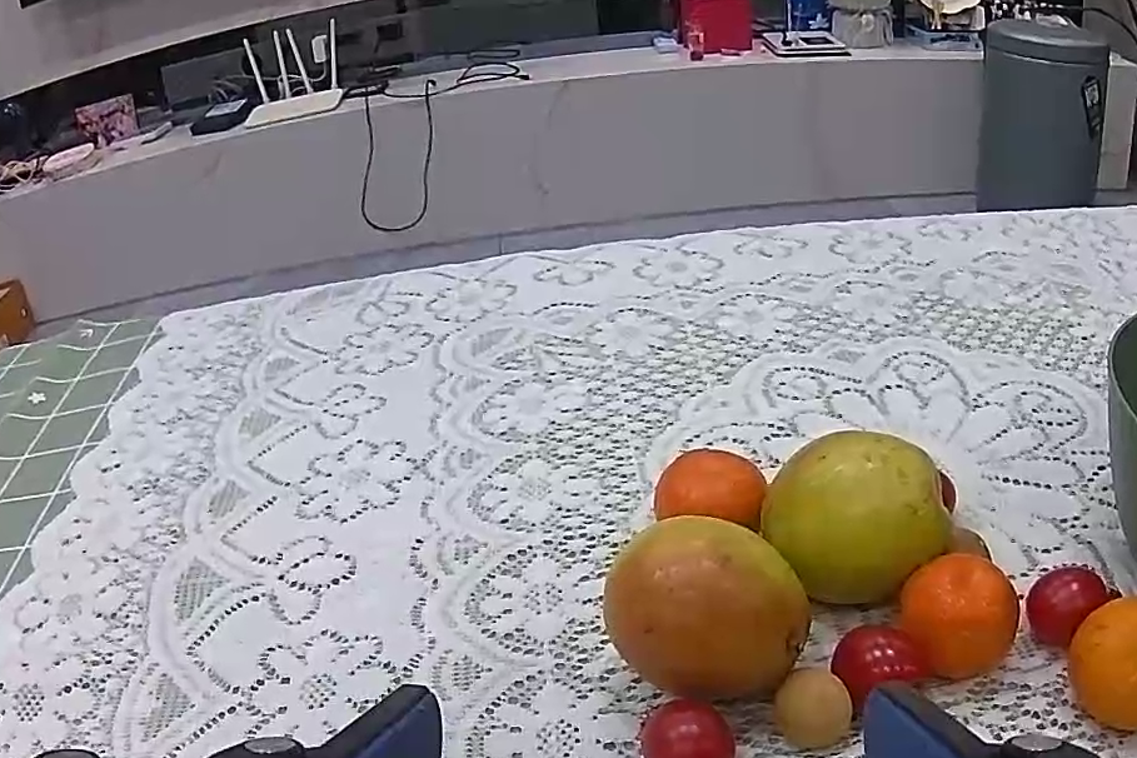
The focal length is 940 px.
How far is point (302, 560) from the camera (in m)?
0.398
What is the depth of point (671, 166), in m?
1.780
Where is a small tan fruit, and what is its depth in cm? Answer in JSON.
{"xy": [813, 708], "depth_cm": 29.3}
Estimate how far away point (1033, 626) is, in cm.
32.5
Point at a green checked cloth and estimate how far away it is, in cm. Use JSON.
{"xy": [23, 419], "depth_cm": 53.9}
